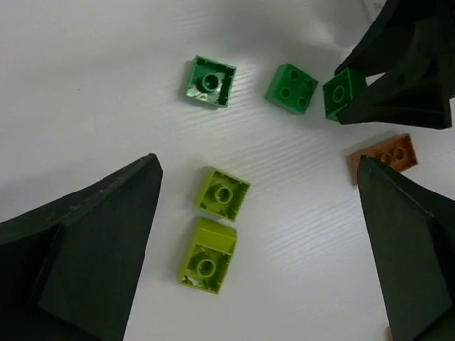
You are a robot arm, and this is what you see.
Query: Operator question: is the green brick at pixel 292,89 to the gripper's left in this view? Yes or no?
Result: No.
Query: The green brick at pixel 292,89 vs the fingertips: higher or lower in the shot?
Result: Higher.
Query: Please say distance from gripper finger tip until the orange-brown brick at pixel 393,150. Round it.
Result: 24 centimeters.
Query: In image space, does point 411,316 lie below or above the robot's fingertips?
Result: Below.
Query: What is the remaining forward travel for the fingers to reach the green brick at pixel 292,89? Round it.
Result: 13 centimeters.
